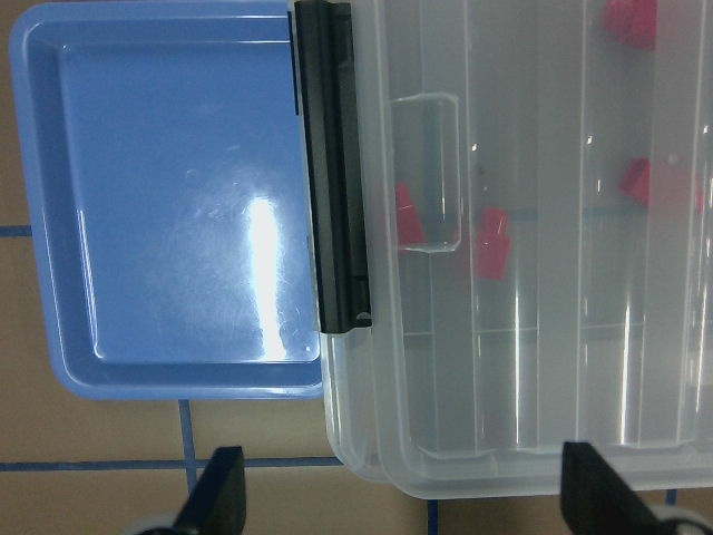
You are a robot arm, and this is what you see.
Only counting the approach direction, the clip is forward of the fingertip plane by 12.3 centimetres.
The tray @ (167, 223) lies at roughly 45.5 centimetres from the camera.
From the hand's current position, the tray is to the left.
To line the gripper up with the clip, it should move 2.6 centimetres to the left and 9.8 centimetres up.
